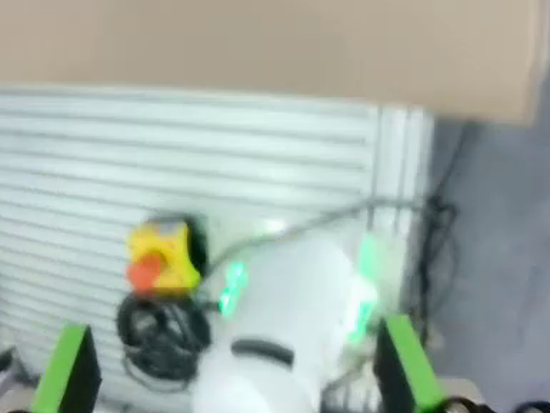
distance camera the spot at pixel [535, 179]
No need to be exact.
127 cm
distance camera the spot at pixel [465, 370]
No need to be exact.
158 cm
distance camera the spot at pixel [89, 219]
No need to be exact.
70 cm
